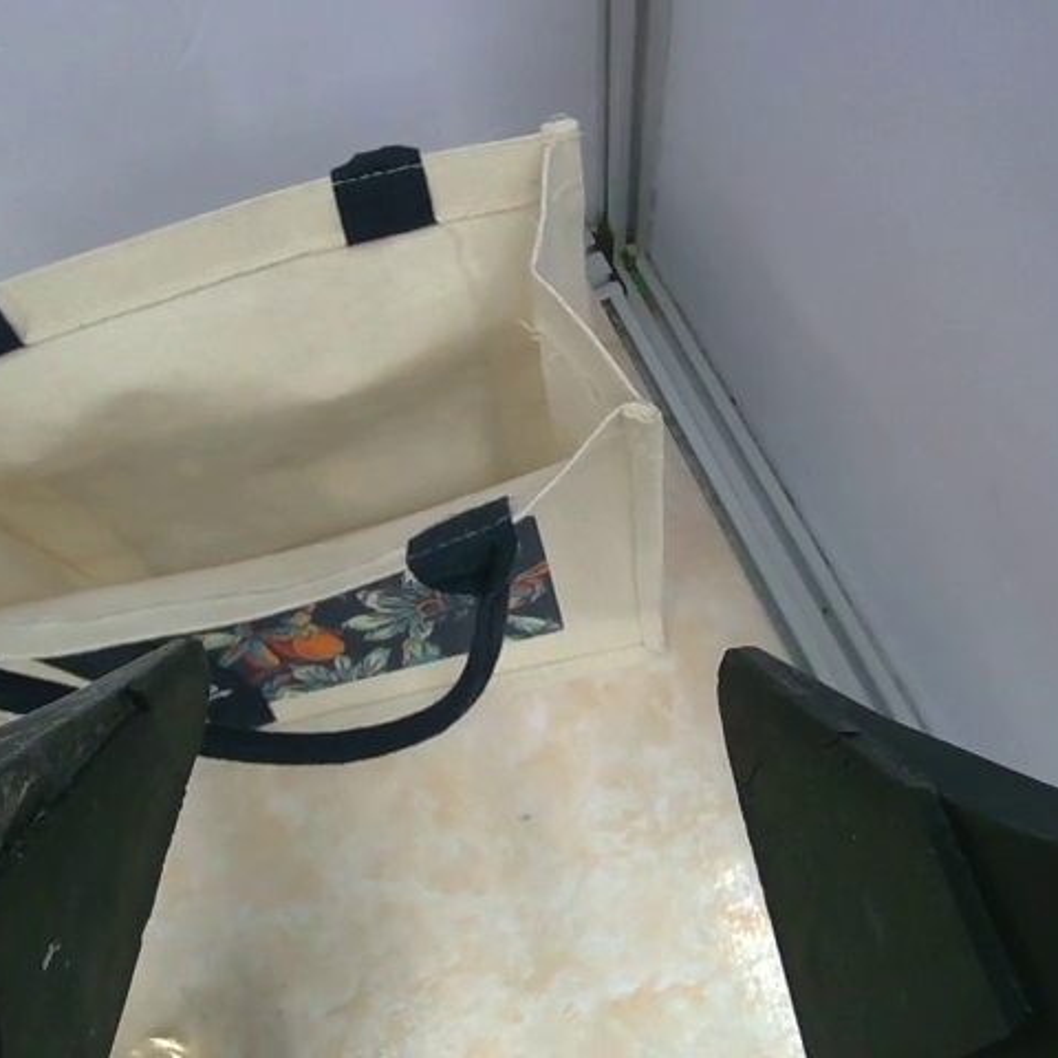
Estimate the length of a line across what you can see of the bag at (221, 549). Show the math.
Physical size ≈ 21.9 cm
Edge pixels: (132, 238), (282, 762)
Size in pixels = sqrt((282 - 132)^2 + (762 - 238)^2) = 545 px
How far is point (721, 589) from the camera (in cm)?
50.6
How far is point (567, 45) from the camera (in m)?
0.51
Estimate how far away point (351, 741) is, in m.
0.36
